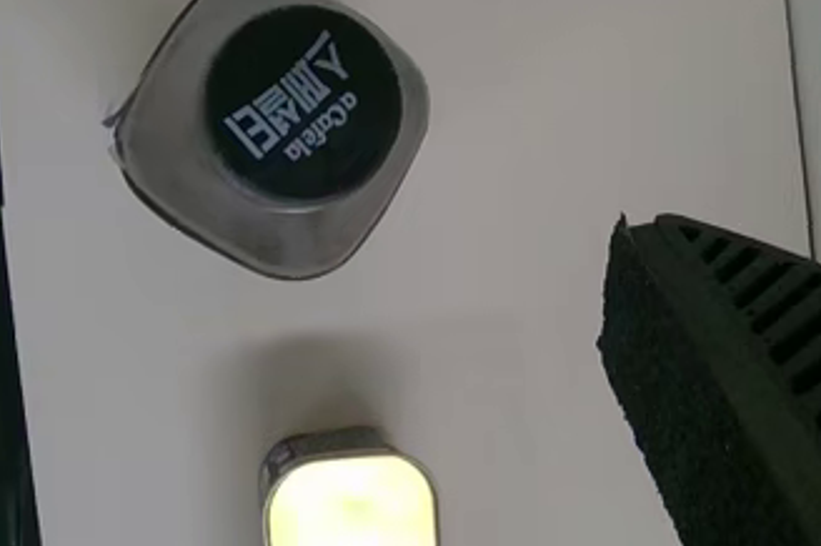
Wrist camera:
Toward the can at pixel column 346, row 504, the black cap at pixel column 301, row 86 must move in the image in this vertical direction: down.
In terms of distance from the viewer, the can at pixel column 346, row 504 is, compared with the black cap at pixel column 301, row 86, farther.
